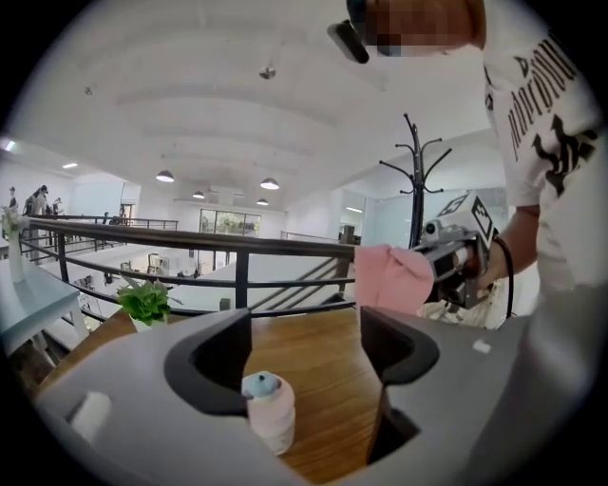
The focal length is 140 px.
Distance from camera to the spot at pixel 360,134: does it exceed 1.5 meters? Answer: yep
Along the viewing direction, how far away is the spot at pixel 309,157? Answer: 3.98 meters
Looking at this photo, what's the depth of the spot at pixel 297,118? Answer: 2.58 meters
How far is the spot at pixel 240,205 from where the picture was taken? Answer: 6.06 meters
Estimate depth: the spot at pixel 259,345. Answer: 0.36 meters
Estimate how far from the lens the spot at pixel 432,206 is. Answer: 2.55 meters
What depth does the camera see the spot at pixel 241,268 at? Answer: 0.65 meters
